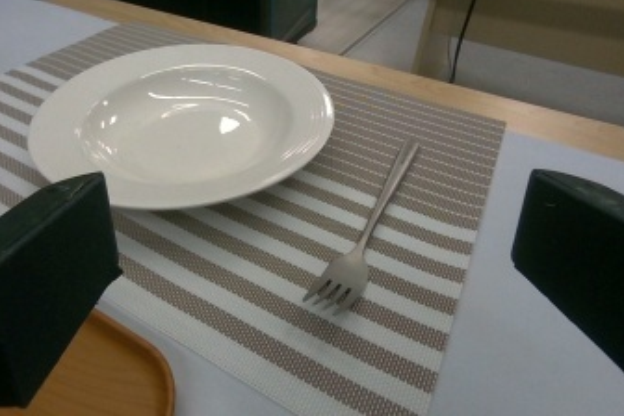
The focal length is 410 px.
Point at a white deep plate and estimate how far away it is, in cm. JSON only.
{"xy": [181, 121], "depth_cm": 33.4}
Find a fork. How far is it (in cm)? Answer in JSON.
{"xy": [357, 253], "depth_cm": 24.2}
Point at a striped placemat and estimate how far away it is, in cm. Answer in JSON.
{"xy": [411, 277], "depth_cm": 23.3}
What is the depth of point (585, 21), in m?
1.16
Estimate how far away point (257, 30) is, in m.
1.57
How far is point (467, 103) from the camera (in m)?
0.42
